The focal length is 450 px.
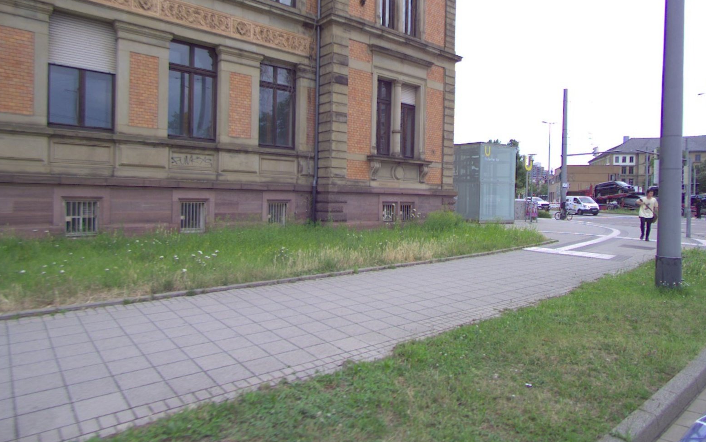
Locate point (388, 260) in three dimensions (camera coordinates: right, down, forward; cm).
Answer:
(67, 71, 860)

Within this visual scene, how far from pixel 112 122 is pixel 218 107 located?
8.92 feet

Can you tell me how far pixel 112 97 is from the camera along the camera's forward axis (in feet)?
35.9

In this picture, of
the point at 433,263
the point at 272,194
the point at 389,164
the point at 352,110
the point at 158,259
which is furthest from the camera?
the point at 389,164

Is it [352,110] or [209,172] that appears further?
[352,110]

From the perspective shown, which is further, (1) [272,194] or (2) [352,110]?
(2) [352,110]

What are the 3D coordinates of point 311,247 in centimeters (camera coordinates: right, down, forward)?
(-87, 53, 947)

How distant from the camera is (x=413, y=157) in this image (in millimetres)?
15757

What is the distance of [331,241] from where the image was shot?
1031 cm

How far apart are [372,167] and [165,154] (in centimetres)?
644

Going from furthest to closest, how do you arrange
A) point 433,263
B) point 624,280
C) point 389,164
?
point 389,164 > point 433,263 > point 624,280

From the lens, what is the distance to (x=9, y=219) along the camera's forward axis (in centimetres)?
955

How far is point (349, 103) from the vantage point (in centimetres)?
1428

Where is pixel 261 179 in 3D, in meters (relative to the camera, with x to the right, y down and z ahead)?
(-2.70, -1.19, 13.30)

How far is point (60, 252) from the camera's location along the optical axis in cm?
786

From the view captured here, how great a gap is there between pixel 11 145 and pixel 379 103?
10431 millimetres

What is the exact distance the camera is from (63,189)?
10.1 metres

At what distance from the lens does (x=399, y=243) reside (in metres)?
9.46

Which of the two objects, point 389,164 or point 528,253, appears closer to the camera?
point 528,253

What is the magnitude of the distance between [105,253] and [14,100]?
14.3 ft

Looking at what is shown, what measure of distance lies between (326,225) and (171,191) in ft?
13.7

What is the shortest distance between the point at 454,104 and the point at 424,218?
4.88 metres

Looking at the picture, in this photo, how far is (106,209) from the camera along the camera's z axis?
10693 millimetres
